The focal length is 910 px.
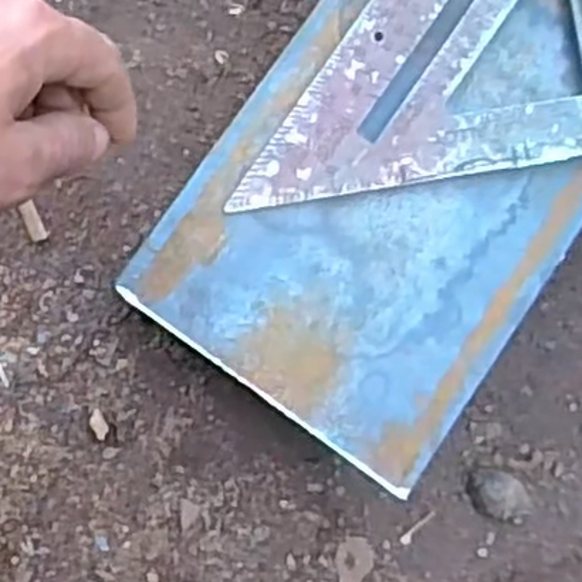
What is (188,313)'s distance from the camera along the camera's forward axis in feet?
1.289

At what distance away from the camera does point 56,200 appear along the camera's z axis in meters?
0.470

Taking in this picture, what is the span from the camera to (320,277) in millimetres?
408

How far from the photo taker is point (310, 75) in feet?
1.339

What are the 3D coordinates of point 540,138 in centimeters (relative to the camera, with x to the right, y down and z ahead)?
(11.1, -6.9, 42.4)

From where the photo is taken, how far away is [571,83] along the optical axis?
43.6 centimetres

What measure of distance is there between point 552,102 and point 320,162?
11.3 centimetres

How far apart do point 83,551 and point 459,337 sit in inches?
8.71

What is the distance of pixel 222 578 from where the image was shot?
484mm

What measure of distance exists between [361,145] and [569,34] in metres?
0.116

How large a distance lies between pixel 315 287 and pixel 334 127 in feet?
0.234

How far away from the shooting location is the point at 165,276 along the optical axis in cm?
39.1

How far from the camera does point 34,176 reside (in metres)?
0.292

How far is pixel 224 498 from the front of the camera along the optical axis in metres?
0.485

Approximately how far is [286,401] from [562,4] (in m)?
0.225

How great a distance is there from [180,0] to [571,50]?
207mm

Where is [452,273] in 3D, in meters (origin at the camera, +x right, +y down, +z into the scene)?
(0.072, -0.008, 0.421)

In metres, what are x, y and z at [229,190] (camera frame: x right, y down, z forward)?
(-0.028, -0.044, 0.398)
